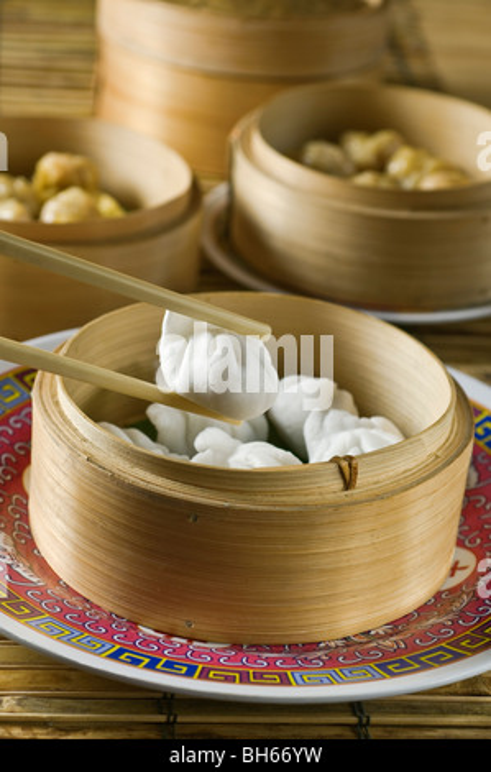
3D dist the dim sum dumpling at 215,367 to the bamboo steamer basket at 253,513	57 millimetres.
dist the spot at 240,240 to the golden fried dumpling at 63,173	106 millimetres.
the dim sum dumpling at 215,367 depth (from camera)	613 millimetres.
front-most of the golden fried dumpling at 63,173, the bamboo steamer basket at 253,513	The bamboo steamer basket.
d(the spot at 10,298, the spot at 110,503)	232 millimetres.
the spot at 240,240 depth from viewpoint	949 millimetres.
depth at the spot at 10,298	813 millimetres.
